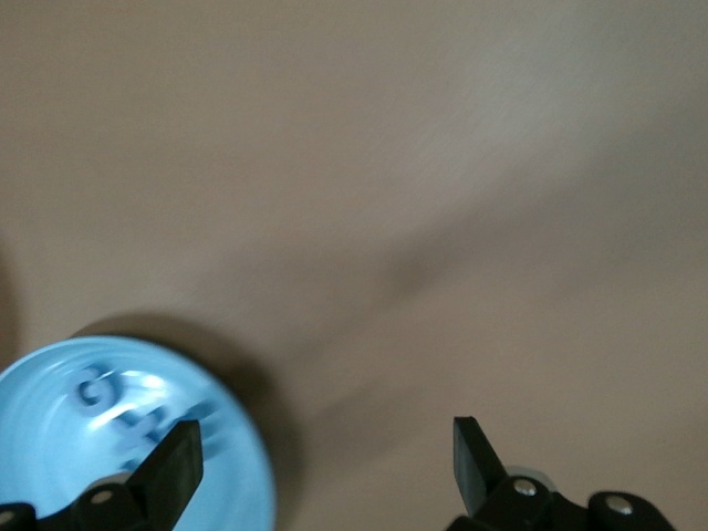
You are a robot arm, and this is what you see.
<question>Please estimate the fingertips' distance from the blue plate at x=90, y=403.
1. 18.0 cm 2. 32.5 cm</question>
<answer>1</answer>
